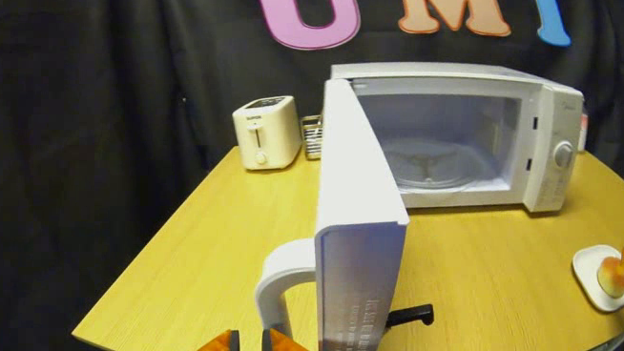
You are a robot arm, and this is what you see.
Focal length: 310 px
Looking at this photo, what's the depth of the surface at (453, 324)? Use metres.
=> Looks like 0.293 metres.
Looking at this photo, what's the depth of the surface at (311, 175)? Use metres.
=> Looks like 0.684 metres.
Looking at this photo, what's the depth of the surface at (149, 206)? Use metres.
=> Looks like 0.709 metres.
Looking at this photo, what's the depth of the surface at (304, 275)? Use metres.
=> Looks like 0.124 metres.
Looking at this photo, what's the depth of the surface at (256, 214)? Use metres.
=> Looks like 0.549 metres.
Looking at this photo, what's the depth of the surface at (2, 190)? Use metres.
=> Looks like 0.319 metres.
